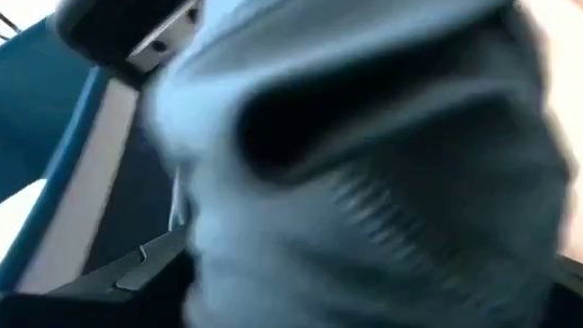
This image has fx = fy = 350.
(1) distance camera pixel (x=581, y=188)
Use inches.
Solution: Depth: 10.7 inches.
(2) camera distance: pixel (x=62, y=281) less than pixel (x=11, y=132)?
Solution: yes
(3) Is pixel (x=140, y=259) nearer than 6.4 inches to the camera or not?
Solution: yes
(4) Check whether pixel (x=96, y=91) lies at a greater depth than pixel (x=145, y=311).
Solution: yes
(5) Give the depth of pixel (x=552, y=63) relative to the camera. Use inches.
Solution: 13.6 inches or so.
